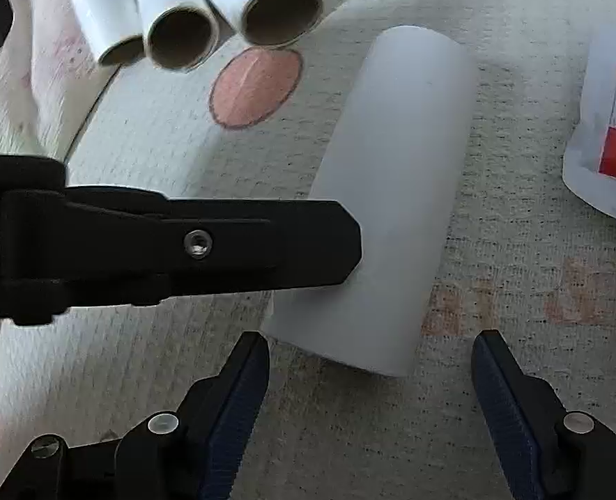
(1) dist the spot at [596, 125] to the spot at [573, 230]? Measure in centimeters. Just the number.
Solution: 3.9
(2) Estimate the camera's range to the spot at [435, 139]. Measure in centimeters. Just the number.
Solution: 12.4
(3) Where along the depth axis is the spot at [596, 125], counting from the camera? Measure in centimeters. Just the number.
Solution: 11.9
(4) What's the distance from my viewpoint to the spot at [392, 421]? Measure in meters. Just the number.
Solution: 0.130
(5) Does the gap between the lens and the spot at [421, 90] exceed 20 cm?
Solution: No.
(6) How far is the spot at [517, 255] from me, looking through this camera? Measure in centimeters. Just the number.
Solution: 13.1
